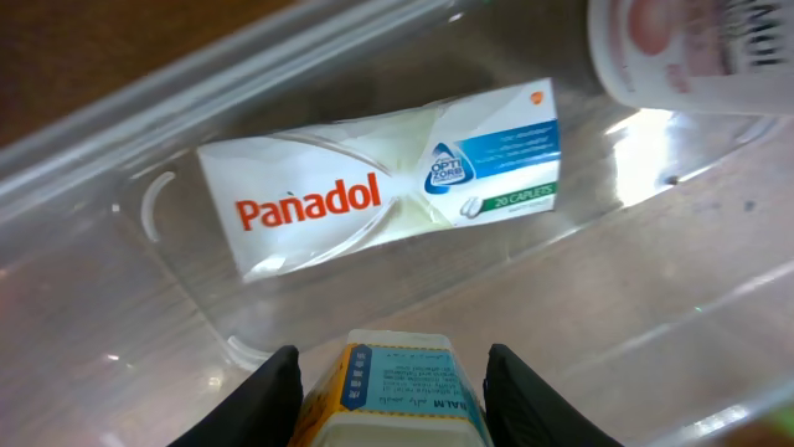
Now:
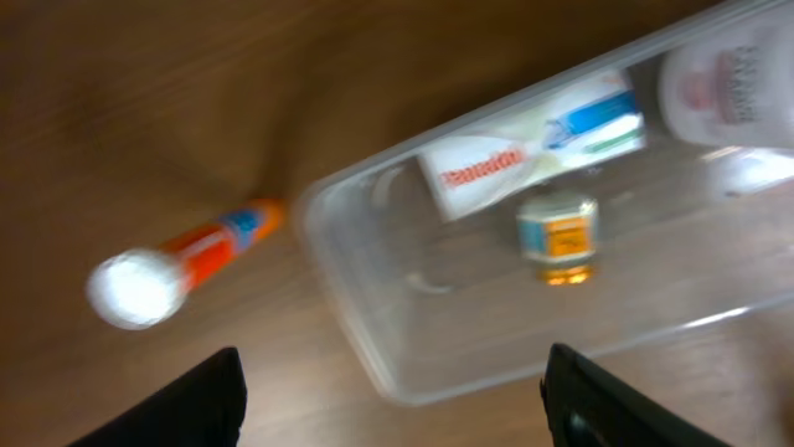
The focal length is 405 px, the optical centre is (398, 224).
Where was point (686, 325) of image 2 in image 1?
[618, 353]
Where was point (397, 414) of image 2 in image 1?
out of view
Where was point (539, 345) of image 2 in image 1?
hidden
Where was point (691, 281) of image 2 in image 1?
[624, 298]
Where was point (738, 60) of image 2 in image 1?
out of view
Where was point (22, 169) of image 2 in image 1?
out of view
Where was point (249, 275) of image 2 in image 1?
out of view
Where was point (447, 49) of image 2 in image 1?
out of view
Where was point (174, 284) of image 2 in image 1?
out of view
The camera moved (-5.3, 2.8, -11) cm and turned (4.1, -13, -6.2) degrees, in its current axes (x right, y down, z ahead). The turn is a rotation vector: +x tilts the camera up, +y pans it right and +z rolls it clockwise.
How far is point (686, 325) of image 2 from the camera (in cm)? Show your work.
Match in image 1: (618, 353)
Lens distortion: small
With the camera's turn undone = (618, 353) rotated by (-4.1, 13, 6.2) degrees = (745, 445)
Parallax in y = 445 − 325 = 120 px
Pixels from centre = 445 − 224 = 221 px
Depth = (focal length × move down − pixels from centre × move ahead) ÷ parallax = (405 × 2.8 − 221 × (-11)) ÷ 120 = (1134 − (-2431)) ÷ 120 = 3565 ÷ 120 = 29.7 cm
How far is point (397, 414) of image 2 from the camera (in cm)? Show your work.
Match in image 1: out of view, so can't triangulate
Estimated depth ≈ 34.4 cm
